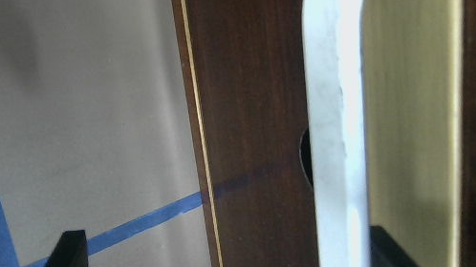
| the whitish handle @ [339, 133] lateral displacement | Right by 3 cm. |
